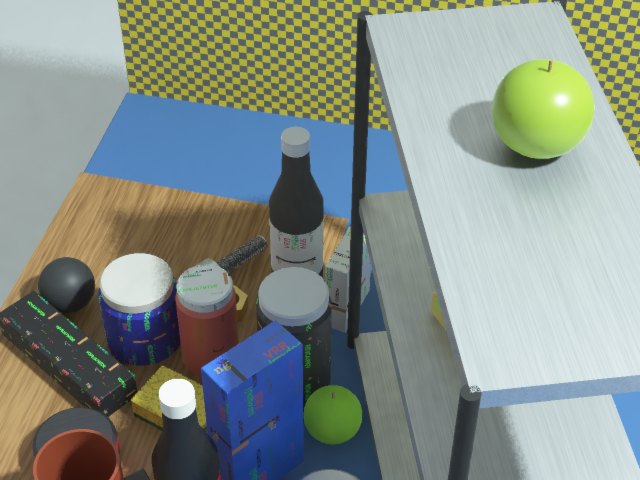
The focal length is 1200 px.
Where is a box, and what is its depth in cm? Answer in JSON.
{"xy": [67, 354], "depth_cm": 129.8}
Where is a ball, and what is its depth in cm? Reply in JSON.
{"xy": [67, 284], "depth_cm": 134.4}
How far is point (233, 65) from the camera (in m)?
1.650
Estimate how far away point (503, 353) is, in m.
0.777
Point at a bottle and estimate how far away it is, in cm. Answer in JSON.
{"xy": [296, 208], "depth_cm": 129.5}
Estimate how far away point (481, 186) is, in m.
0.890
